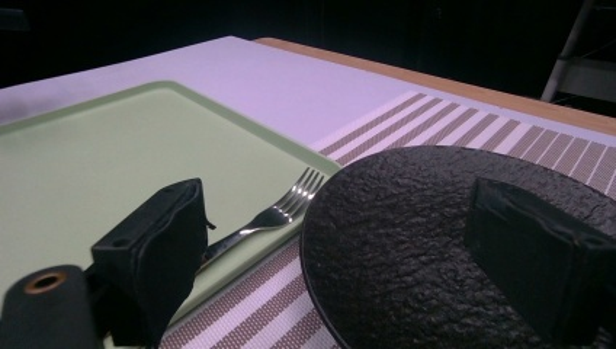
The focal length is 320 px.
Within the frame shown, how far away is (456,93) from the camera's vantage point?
44.2 cm

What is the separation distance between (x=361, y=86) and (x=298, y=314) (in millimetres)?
351

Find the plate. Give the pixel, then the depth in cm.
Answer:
(420,240), 20.6 cm

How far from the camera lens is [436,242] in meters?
0.205

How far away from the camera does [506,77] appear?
4.910 ft

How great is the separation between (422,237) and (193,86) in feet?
1.348

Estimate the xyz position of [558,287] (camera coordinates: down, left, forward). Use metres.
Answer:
(0.023, -0.050, 0.063)

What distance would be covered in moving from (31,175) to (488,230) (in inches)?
15.16

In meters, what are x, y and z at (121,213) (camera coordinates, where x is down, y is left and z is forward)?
(0.031, 0.150, 0.253)

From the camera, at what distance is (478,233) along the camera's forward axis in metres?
0.084

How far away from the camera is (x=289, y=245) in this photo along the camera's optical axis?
0.728 ft

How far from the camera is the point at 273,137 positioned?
1.059 feet

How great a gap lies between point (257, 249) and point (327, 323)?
0.254 ft

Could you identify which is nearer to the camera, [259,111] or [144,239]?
[144,239]

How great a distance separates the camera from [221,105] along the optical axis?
0.385 meters

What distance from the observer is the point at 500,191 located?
0.257 feet

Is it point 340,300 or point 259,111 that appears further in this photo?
point 259,111

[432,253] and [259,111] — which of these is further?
[259,111]
